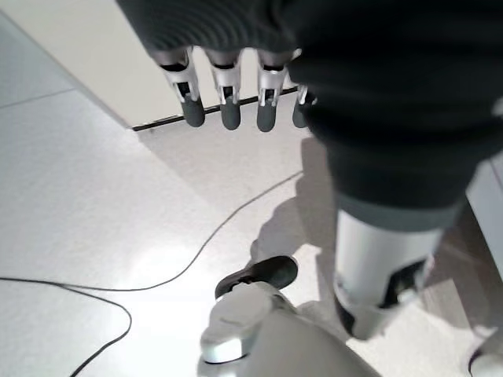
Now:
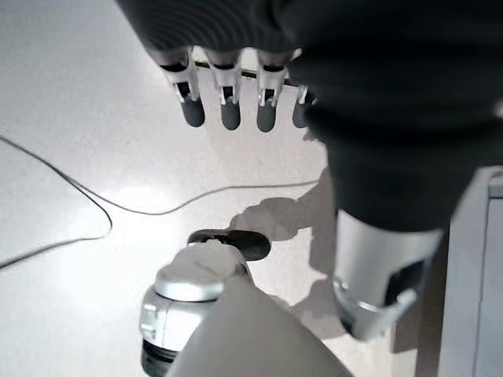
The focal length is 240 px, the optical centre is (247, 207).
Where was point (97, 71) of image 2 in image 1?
[62, 176]
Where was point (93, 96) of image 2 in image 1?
[68, 200]
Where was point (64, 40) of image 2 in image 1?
[22, 162]
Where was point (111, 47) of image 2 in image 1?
[66, 148]
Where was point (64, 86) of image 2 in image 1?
[38, 203]
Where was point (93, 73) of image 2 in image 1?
[60, 179]
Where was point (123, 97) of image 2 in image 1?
[97, 188]
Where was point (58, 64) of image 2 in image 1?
[25, 186]
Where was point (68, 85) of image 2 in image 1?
[42, 200]
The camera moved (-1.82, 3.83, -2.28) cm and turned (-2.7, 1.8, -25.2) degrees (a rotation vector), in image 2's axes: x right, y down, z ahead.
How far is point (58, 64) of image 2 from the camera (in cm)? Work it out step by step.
Match in image 1: (25, 186)
Lens distortion: too large to triangulate
Depth ≈ 56.7 cm
